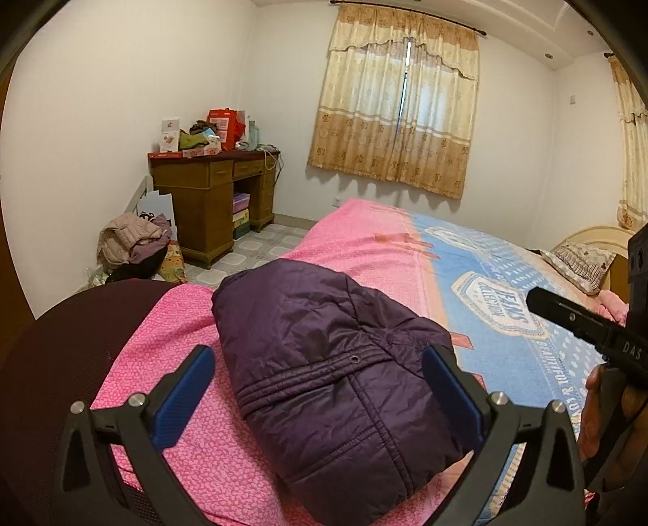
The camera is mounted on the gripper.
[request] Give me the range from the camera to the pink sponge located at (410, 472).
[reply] This image doesn't seem to have a pink sponge in it.
[request] Point to a bed.
[reply] (365, 251)
[request] Is point (206, 436) nearer the camera than point (457, 145), or is it the reverse?
[reply] The closer one is point (206, 436).
